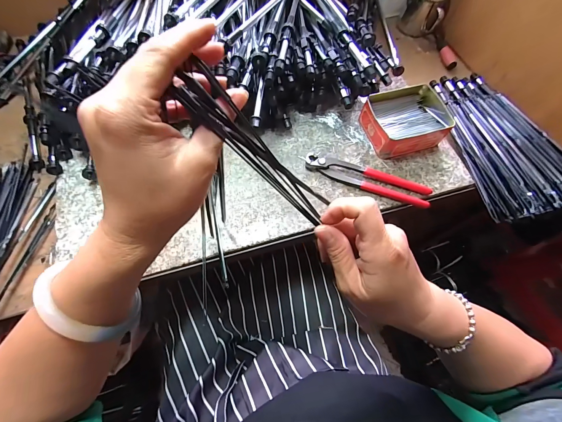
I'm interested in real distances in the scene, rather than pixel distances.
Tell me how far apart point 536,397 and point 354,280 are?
20.9 cm

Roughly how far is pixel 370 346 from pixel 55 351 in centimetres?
44.9

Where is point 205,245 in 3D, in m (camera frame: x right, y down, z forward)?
(-0.106, 0.048, 0.381)

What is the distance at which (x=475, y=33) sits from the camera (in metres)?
0.56

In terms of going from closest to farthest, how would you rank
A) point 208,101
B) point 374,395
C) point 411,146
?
point 208,101, point 374,395, point 411,146

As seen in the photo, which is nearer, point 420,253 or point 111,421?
point 111,421

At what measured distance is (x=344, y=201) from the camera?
0.653 ft

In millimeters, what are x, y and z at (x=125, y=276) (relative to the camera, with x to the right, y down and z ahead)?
(-98, 41, 171)

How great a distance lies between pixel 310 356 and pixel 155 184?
367 millimetres

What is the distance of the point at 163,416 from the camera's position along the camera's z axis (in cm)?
41.0

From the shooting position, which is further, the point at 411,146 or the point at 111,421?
the point at 111,421

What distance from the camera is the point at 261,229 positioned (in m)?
0.39

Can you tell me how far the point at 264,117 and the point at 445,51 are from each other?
443 mm

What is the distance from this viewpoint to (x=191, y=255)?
374mm

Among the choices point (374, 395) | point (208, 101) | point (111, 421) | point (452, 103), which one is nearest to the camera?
point (208, 101)

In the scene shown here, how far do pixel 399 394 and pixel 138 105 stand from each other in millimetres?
362

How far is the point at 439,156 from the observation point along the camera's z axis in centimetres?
45.8

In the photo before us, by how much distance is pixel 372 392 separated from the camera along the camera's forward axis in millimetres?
306

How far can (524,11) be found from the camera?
471mm

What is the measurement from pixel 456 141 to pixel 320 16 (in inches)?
12.90

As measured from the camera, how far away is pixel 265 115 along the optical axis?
46.7 centimetres

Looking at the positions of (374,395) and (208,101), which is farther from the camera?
(374,395)

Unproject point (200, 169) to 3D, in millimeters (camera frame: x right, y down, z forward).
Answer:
(-47, -24, 158)
